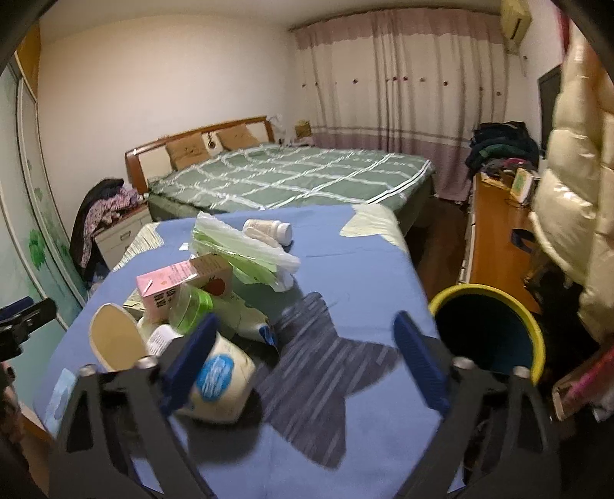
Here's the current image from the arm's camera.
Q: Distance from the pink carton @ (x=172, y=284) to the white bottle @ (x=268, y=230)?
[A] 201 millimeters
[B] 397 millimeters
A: [A] 201 millimeters
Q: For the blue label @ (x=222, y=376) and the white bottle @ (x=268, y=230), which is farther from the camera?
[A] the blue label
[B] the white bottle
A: [B] the white bottle
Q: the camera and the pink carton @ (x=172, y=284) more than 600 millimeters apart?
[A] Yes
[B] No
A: [B] No
